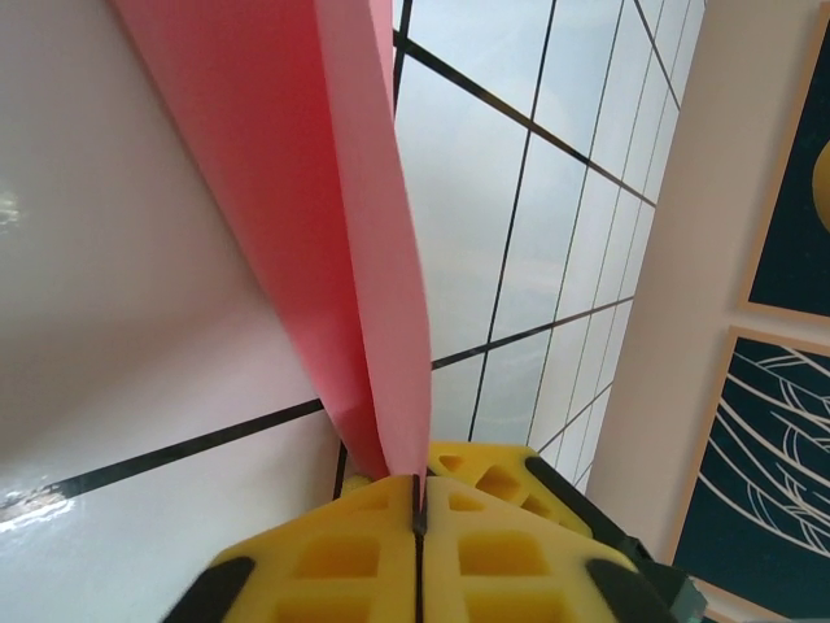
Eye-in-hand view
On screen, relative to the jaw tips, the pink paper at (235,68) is higher.
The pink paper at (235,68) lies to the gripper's left.
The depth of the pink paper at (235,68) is 9.3 cm.
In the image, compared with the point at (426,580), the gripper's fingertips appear higher.
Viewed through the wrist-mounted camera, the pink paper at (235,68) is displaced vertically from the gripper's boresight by 7.1 cm up.
